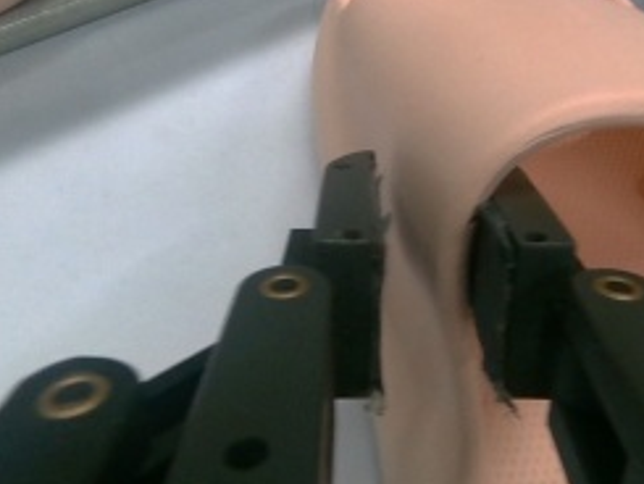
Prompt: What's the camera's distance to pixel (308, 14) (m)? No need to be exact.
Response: 0.20

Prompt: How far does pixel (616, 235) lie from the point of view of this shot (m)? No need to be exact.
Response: 0.14

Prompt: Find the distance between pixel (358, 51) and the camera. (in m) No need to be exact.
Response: 0.15

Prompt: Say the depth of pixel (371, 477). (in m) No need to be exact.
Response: 0.13

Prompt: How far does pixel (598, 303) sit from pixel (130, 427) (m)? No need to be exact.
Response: 0.06

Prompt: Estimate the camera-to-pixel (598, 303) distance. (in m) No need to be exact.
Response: 0.07

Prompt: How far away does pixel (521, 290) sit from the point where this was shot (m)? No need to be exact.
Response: 0.08

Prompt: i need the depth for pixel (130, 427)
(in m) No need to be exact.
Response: 0.06

